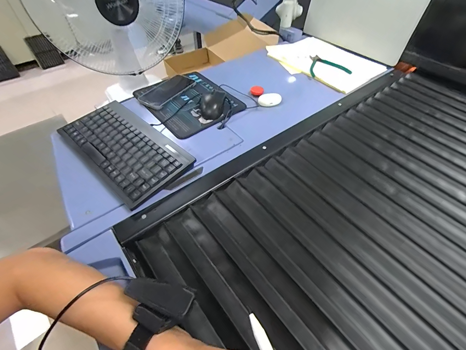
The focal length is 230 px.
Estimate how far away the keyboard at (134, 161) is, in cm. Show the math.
Opposite edges: (92, 111), (163, 187)
Actual span across the line of sight ≈ 21.9 cm
Span in the image = √((163 - 92)² + (187 - 111)²) = 104 px
Depth = focal length · actual span / span in the image = 230 · 21.9 / 104 = 48.4 cm
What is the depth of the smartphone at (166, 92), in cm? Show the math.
Opposite edges: (143, 105), (188, 77)
Actual span across the line of sight ≈ 14.5 cm
Span in the image = √((188 - 143)² + (105 - 77)²) = 53 px
Depth = focal length · actual span / span in the image = 230 · 14.5 / 53 = 62.9 cm
